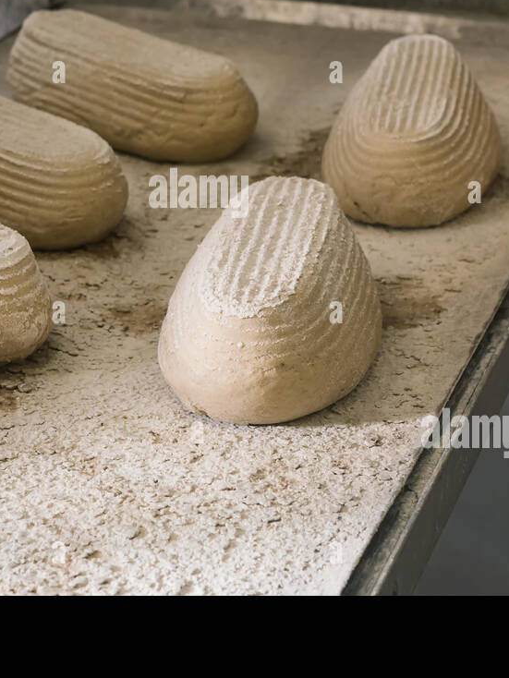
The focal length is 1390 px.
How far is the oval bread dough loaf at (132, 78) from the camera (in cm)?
191.0
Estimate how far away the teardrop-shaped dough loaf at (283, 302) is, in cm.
131.9
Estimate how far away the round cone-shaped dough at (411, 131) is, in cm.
173.5
